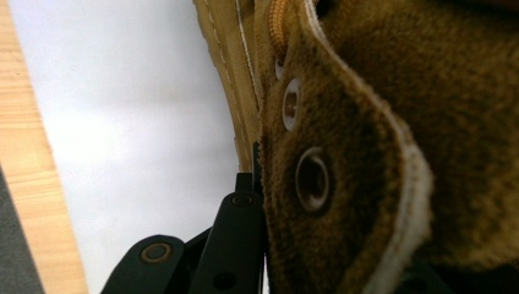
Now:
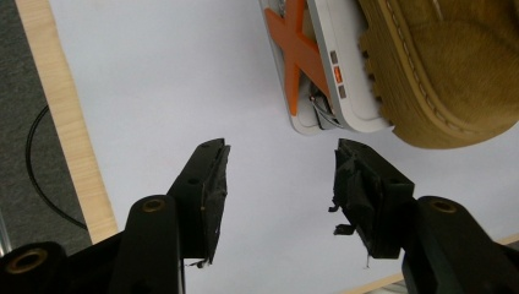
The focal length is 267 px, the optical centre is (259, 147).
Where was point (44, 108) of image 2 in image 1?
out of view
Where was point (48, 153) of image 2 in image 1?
out of view
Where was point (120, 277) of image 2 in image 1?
on the gripper
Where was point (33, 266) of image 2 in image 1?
on the gripper
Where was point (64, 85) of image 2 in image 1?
out of view
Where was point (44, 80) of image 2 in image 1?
out of view
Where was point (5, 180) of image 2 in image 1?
out of view
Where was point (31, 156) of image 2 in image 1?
out of view
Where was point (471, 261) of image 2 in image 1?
on the gripper
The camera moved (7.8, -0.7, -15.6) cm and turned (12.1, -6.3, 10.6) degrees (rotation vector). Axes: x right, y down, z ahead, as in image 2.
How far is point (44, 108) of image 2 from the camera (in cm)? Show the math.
Match in image 1: out of view, so can't triangulate
Depth by eye ~ 93.4 cm
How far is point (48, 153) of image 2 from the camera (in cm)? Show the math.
Match in image 1: out of view, so can't triangulate
Depth by eye ~ 98.7 cm
